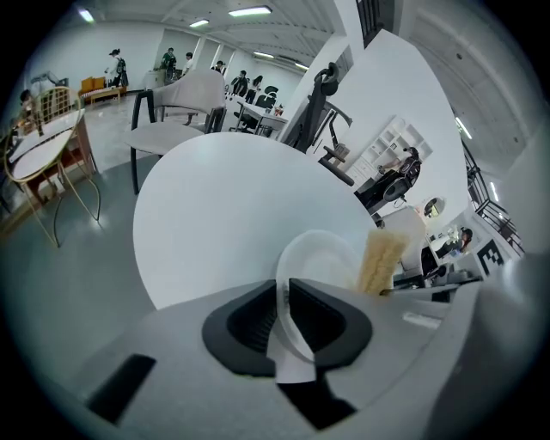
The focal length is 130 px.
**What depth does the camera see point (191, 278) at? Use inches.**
3.3 in

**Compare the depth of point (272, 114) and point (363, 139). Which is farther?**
point (363, 139)

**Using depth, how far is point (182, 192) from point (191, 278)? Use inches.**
4.0 in

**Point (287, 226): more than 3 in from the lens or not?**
yes

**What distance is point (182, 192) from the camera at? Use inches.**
5.1 in

